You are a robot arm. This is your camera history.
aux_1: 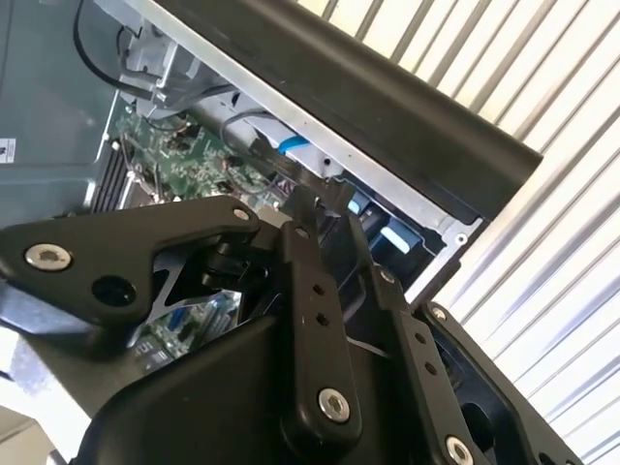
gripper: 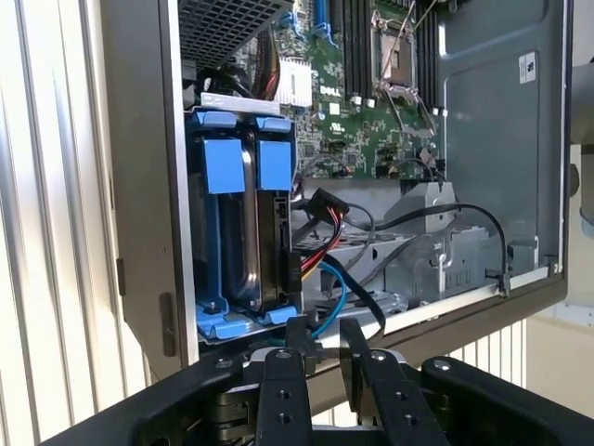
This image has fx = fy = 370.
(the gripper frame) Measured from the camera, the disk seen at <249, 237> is 8.0 inches away.
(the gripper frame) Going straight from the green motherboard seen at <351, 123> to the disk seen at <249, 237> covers 10.0 inches.
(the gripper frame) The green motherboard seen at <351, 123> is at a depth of 16.1 inches.
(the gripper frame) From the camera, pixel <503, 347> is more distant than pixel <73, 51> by 15.2 inches.
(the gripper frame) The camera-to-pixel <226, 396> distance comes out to 4.0 inches.
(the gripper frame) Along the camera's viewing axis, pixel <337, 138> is 15.7 inches out.
